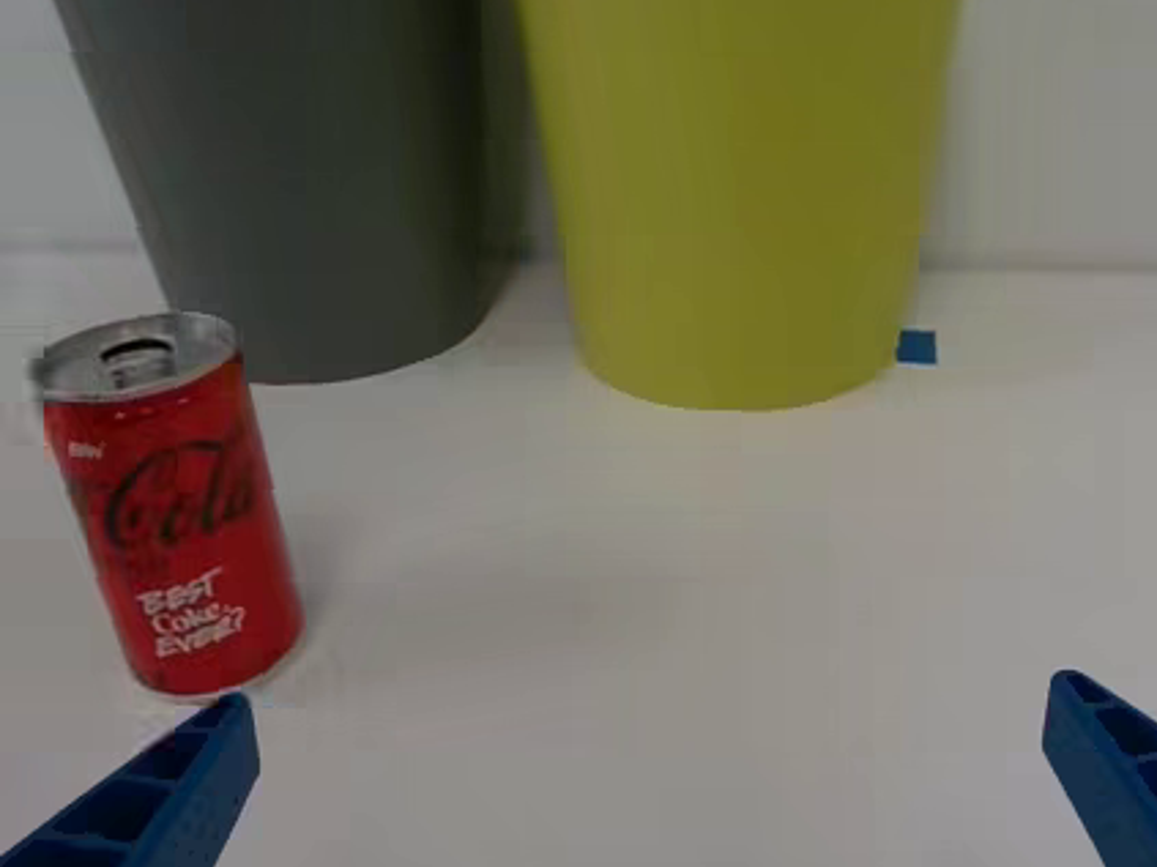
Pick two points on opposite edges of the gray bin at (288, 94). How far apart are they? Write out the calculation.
Actual size ≈ 16.3 cm
Edges: (99, 121), (479, 104)
Apparent size = √((479 - 99)² + (121 - 104)²) = 380 px
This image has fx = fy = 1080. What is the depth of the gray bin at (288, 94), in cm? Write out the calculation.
Distance = focal length × actual size / apparent size = 1080 × 16.3 / 380 = 46.3 cm
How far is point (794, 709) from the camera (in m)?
0.30
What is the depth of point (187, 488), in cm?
28.1
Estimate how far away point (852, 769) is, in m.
0.28
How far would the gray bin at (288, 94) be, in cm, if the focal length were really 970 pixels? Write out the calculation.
Distance = focal length × actual size / apparent size = 970 × 16.3 / 380 = 41.6 cm
